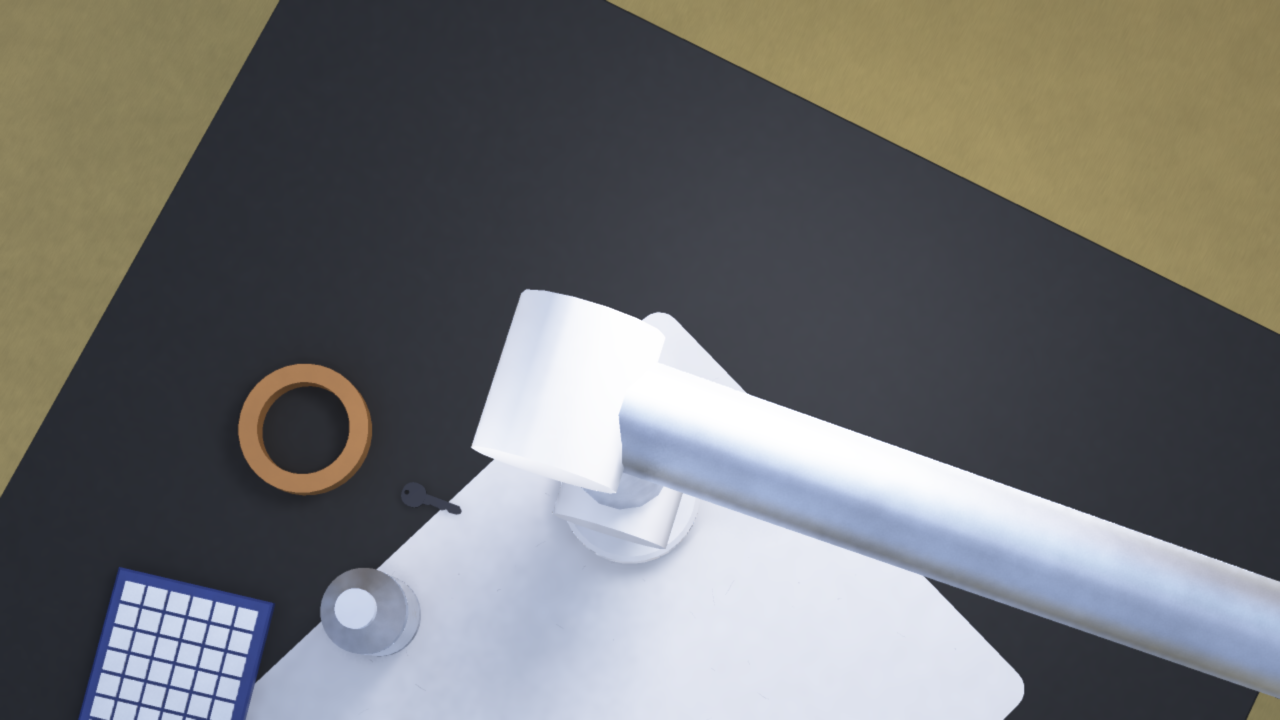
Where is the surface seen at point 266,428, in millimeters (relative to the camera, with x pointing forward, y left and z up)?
(1778, 310, -57)

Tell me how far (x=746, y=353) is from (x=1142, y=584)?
1.954 feet

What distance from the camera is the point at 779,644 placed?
1.748 m

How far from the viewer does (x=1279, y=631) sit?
125.3 centimetres

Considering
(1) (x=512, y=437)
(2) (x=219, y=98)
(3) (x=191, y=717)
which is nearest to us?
(1) (x=512, y=437)

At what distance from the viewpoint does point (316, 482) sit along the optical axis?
174.7 cm

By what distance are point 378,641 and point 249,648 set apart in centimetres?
15.6

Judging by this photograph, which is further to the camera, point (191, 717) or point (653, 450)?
point (191, 717)

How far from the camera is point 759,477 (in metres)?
1.212

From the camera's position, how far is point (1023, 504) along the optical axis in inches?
48.92

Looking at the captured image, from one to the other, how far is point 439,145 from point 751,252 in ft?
0.915

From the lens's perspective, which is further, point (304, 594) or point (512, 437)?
point (304, 594)

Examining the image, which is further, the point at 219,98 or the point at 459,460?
the point at 219,98

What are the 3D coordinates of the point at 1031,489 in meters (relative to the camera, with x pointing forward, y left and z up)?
(1.766, -0.322, -0.107)

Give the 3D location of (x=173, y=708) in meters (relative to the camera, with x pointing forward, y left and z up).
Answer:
(1.727, 0.376, -0.281)

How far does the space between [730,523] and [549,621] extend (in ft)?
0.553

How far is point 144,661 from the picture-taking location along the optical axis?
173.3cm

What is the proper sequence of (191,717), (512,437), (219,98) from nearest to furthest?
(512,437)
(191,717)
(219,98)

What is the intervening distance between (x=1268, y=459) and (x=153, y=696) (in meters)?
0.931

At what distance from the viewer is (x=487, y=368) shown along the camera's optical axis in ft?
5.855

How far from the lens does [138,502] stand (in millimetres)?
1769

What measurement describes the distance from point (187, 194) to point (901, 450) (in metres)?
0.801

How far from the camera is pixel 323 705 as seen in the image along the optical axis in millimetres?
1743
